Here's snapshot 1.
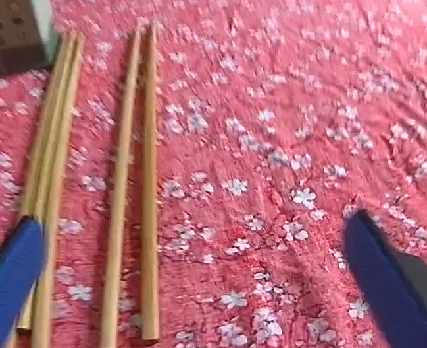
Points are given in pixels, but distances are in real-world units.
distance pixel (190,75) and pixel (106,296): about 17.4 centimeters
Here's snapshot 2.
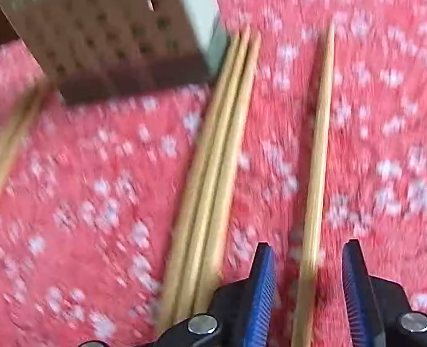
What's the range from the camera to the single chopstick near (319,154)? about 16.1 centimeters
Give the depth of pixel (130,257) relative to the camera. about 16.4 centimeters
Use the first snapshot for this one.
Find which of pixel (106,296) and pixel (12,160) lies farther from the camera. pixel (12,160)
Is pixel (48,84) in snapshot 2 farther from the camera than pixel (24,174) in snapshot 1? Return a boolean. true
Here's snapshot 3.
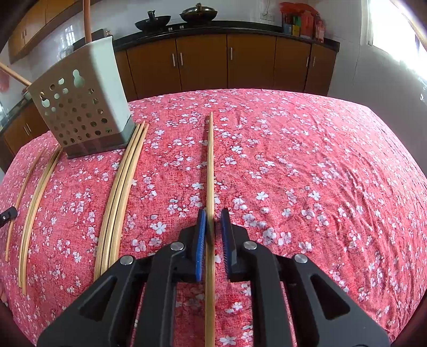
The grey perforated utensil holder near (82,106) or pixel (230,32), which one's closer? the grey perforated utensil holder near (82,106)
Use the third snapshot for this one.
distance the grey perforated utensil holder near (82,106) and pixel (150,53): about 115.9 centimeters
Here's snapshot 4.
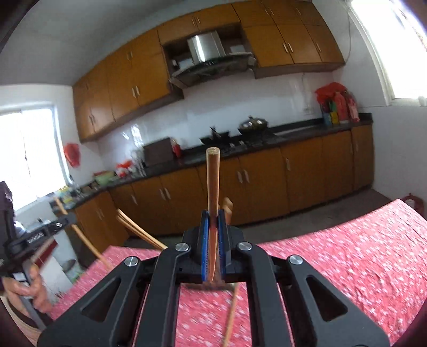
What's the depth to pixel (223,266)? about 6.9 centimeters
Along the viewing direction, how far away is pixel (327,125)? about 143.5 centimeters
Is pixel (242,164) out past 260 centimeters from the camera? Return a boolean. false
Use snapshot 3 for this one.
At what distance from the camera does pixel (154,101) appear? about 27.6 centimeters
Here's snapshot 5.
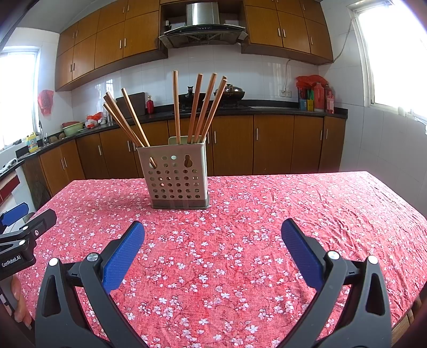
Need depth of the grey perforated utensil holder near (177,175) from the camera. about 31.5 centimeters
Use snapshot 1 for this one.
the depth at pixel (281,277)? about 18.2 centimeters
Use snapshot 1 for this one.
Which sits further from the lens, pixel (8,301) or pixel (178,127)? pixel (178,127)
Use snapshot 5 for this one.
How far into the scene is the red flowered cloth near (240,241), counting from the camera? about 25.6 centimeters
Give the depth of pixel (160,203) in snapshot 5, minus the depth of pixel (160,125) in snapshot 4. -163.3 centimeters
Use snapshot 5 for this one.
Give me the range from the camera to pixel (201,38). about 131.2 centimeters
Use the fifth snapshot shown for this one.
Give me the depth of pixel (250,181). about 45.5 centimeters
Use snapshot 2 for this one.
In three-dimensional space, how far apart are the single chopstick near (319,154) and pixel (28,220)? about 17.1 centimeters
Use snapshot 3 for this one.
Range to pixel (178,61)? about 101.2 centimeters
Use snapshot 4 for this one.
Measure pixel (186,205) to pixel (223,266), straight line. about 154.2 centimeters
